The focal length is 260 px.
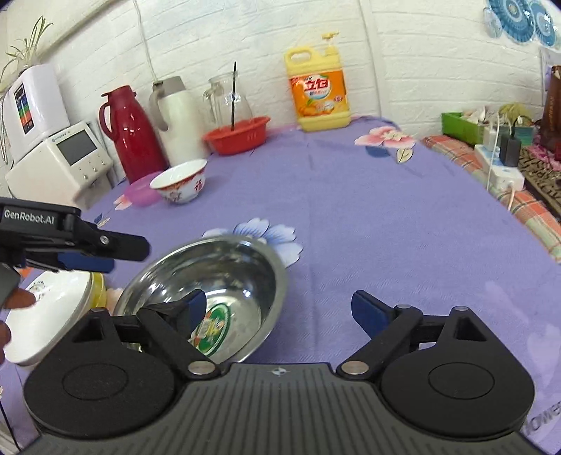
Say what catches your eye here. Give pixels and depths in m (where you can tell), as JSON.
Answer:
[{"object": "steel bowl", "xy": [224, 280], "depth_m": 0.230}, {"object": "red thermos", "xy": [132, 135], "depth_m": 0.630}, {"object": "white thermos", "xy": [177, 121], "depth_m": 0.614}, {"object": "white appliance", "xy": [56, 161]}, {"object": "purple tablecloth", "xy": [368, 217], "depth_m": 0.280}, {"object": "glass jug", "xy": [223, 105]}]

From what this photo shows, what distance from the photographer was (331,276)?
22.1 cm

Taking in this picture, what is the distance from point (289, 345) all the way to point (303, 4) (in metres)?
0.83

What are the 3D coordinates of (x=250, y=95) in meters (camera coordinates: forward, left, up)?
(0.718, 0.093, 0.403)

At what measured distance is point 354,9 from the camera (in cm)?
54.6

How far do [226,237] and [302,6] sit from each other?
2.417 feet

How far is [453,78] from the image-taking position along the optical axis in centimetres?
62.7

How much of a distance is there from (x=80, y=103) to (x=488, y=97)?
1523mm

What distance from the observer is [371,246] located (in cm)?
24.0

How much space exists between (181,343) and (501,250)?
264mm

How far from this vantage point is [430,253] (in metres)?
0.21

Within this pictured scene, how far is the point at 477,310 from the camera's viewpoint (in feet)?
0.48

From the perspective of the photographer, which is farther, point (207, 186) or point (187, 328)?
point (207, 186)

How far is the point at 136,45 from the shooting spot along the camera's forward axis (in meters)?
0.60

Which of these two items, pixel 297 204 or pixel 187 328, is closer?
pixel 187 328

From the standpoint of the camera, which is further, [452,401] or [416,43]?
[416,43]

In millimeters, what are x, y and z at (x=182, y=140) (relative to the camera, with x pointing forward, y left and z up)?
(644, 268, 237)

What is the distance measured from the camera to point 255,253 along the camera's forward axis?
20.6 centimetres
